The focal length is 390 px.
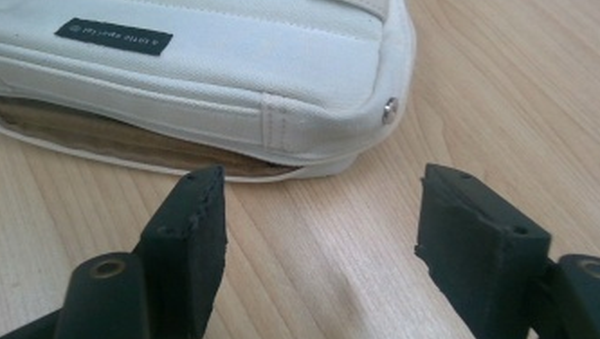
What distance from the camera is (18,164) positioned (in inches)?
6.97

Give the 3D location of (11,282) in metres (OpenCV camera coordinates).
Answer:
(-0.117, 0.046, 0.154)

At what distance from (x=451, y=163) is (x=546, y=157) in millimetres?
46

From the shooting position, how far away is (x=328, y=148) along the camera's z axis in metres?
0.149

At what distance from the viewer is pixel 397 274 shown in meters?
0.160

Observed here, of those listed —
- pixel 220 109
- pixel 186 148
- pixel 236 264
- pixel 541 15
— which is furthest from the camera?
pixel 541 15

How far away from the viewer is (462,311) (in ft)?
0.274

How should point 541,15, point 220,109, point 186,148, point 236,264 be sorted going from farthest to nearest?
point 541,15
point 186,148
point 236,264
point 220,109

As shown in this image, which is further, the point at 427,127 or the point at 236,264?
the point at 427,127

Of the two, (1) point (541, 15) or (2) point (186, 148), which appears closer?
(2) point (186, 148)

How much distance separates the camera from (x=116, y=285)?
62mm

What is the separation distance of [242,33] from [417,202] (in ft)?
0.338

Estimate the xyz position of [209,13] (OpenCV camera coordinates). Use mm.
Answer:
(-37, -65, 162)

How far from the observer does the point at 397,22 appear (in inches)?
6.60

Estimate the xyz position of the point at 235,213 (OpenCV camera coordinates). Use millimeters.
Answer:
(-28, 19, 170)

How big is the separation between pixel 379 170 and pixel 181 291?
0.126 m

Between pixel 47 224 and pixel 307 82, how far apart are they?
0.416ft

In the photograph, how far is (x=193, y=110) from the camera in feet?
0.461

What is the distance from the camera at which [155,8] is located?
162 millimetres

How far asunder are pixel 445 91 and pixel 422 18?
0.050 metres

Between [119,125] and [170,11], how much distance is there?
0.191ft

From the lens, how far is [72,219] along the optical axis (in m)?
0.167

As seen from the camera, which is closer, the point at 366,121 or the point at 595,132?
the point at 366,121
